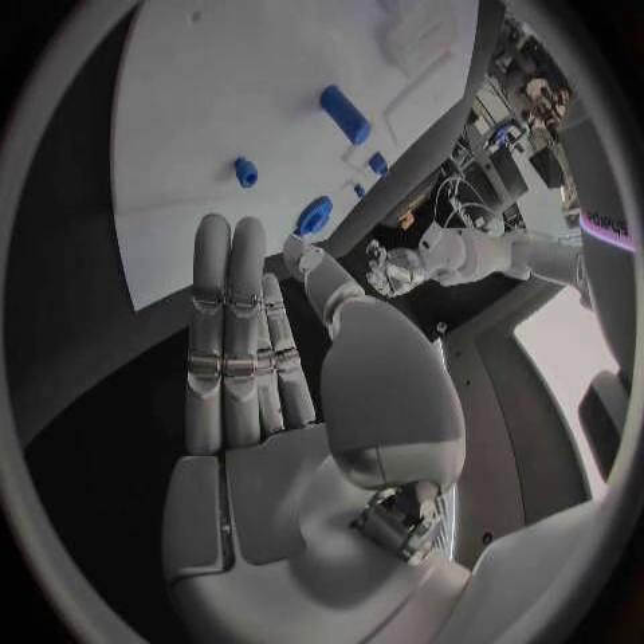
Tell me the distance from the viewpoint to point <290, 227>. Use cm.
roughly 25.5 cm

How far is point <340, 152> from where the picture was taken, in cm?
roughly 17.3 cm

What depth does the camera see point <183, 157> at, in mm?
roughly 73 mm

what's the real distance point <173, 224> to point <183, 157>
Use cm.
roughly 4.7 cm

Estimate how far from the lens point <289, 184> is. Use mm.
roughly 172 mm

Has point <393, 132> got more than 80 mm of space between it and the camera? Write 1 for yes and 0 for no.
1

